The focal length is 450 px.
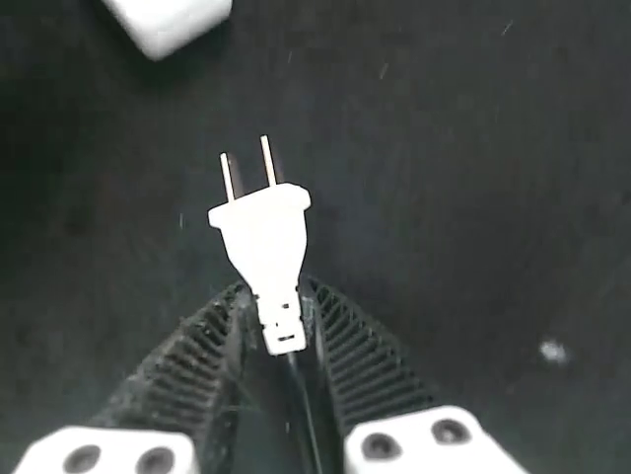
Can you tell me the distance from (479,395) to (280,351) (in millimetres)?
80

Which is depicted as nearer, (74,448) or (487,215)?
(74,448)

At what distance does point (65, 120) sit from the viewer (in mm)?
124

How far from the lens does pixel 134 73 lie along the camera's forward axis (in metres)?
0.126

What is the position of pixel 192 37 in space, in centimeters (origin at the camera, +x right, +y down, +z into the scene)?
(-3.3, -5.4, 12.6)

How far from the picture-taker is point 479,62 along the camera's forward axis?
14.8 centimetres

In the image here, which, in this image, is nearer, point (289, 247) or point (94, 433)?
point (94, 433)

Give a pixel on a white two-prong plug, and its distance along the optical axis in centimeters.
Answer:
(262, 222), 11.2 centimeters

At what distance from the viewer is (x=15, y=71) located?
0.121 metres

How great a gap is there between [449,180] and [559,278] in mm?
55

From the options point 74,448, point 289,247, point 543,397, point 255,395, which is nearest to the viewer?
point 74,448

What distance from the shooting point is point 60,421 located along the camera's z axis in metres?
0.128

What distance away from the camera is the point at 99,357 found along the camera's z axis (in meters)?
0.129

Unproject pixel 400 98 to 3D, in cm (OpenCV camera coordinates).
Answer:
(2.9, -4.2, 14.3)

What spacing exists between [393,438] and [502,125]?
0.116 metres

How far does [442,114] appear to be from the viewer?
0.481 ft

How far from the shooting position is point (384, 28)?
141 millimetres

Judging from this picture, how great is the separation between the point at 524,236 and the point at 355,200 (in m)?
0.062
